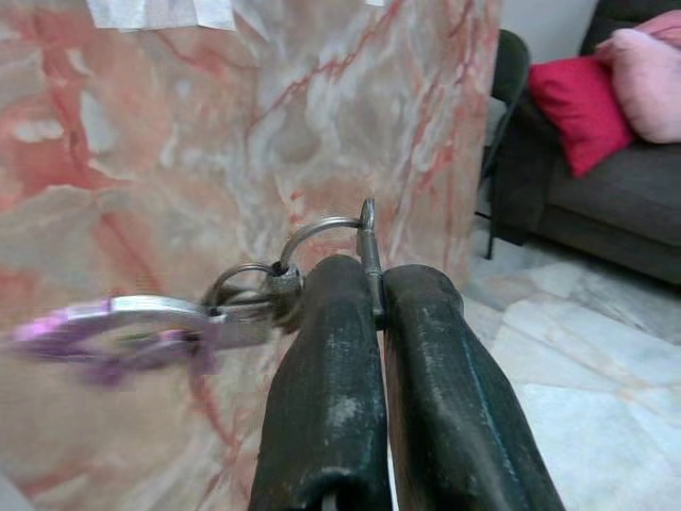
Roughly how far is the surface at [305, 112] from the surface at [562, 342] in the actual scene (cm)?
103.6

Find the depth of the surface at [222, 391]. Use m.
0.443

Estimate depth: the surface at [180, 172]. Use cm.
32.8

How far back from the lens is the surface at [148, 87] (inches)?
11.4

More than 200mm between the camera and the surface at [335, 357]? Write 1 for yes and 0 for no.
0

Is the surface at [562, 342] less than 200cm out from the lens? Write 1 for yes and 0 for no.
1

